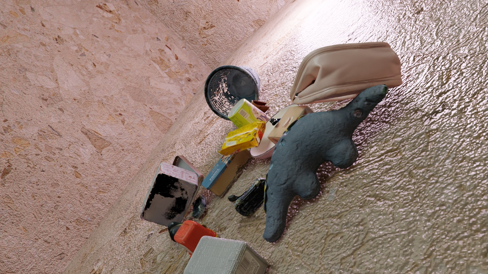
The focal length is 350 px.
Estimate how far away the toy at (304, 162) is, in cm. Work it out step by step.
Edge pixels: (387, 86), (265, 210)
Real size ≈ 33.3 cm
Apparent size = √((387 − 265)² + (210 − 86)²) = 174 px
Distance = focal length × real size / apparent size = 350 × 33.3 / 174 = 67.0 cm
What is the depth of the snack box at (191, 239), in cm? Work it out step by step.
Edge pixels: (171, 228), (217, 236)
Real size ≈ 11.4 cm
Apparent size = √((217 − 171)² + (236 − 228)²) = 47 px
Distance = focal length × real size / apparent size = 350 × 11.4 / 47 = 84.9 cm
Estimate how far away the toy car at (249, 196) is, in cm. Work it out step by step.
Edge pixels: (235, 209), (265, 179)
Real size ≈ 9.7 cm
Apparent size = √((265 − 235)² + (209 − 179)²) = 42 px
Distance = focal length × real size / apparent size = 350 × 9.7 / 42 = 80.8 cm
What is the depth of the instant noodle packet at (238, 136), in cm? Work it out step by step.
Edge pixels: (218, 152), (265, 122)
Real size ≈ 15.8 cm
Apparent size = √((265 − 218)² + (152 − 122)²) = 56 px
Distance = focal length × real size / apparent size = 350 × 15.8 / 56 = 98.8 cm
